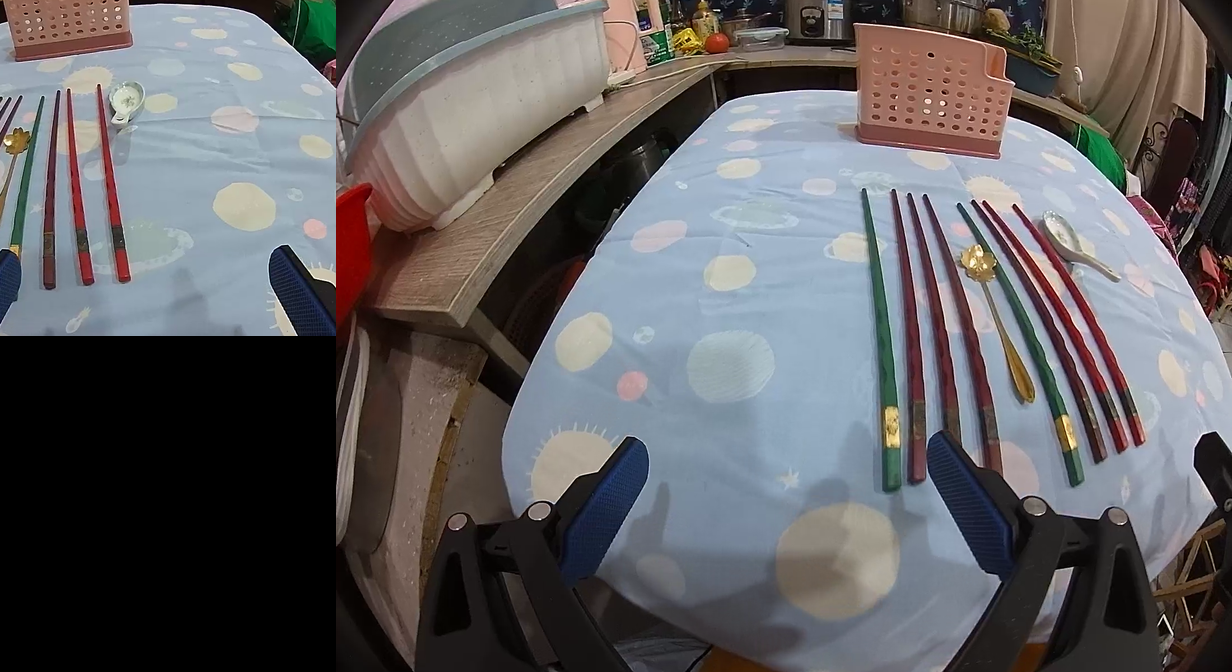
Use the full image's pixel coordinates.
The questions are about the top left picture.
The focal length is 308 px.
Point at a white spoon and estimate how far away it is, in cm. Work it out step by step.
Pixel: (127, 99)
Edge pixels: (110, 106), (143, 103)
Size in pixels = √((143 - 110)² + (106 - 103)²) = 33 px
True size ≈ 3.5 cm
Distance = focal length · true size / size in pixels = 308 · 3.5 / 33 = 32.7 cm
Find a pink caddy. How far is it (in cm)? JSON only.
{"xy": [65, 8], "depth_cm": 38.2}
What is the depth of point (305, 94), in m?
0.33
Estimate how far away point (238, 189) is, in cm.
23.1
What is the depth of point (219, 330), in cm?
15.4
